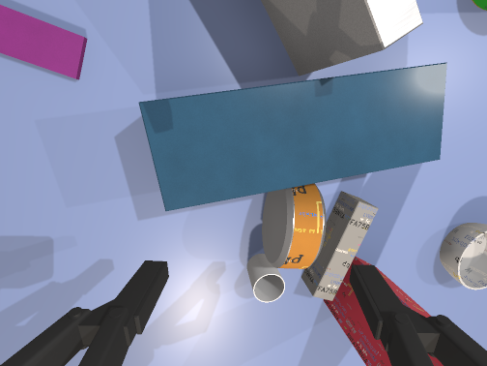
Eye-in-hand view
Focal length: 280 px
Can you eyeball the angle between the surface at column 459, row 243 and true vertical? roughly 6 degrees
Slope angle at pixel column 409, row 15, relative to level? roughly 0 degrees
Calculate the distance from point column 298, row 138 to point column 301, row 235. roughly 8 cm
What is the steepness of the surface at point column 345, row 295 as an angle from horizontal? roughly 90 degrees
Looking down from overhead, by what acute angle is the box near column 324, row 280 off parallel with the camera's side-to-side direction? roughly 69 degrees
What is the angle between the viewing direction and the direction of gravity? roughly 17 degrees
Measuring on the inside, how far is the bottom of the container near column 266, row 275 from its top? roughly 4 cm
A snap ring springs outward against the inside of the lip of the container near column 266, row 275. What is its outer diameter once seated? roughly 3 cm
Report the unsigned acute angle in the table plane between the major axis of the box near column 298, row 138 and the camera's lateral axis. roughly 8 degrees
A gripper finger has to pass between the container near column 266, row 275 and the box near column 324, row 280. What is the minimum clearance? roughly 4 cm
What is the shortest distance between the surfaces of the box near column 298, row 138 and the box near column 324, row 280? roughly 4 cm
